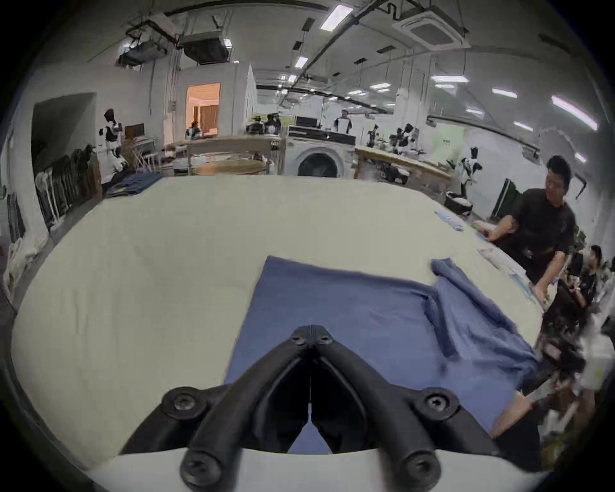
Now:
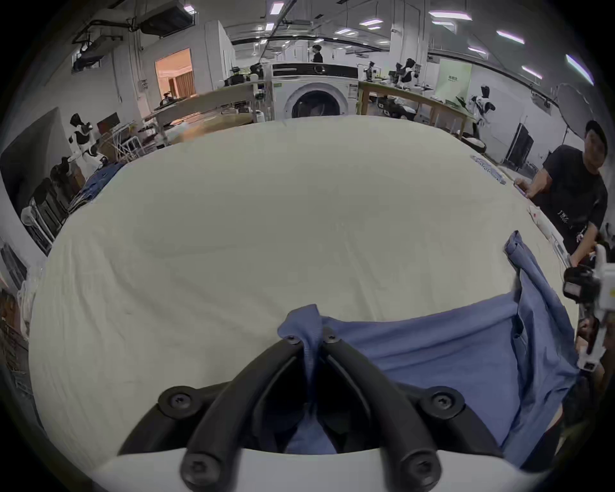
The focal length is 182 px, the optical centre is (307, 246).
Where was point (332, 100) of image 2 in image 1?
[332, 162]
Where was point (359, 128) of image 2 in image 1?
[345, 190]
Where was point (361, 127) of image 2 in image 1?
[350, 189]
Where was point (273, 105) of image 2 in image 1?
[284, 159]
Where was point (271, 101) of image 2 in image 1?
[282, 155]
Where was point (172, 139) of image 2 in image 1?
[195, 169]
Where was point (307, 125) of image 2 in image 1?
[309, 184]
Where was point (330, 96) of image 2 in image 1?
[331, 159]
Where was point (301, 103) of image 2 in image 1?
[306, 162]
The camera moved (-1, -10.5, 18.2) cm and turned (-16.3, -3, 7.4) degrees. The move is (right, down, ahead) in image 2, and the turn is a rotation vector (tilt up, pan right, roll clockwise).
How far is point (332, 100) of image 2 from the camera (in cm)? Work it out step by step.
Same point in image 1: (332, 162)
Lens distortion: too large to triangulate
Estimated depth ~ 97.9 cm
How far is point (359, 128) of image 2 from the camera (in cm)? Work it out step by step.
Same point in image 1: (345, 190)
Lens distortion: too large to triangulate
Estimated depth ~ 52.5 cm
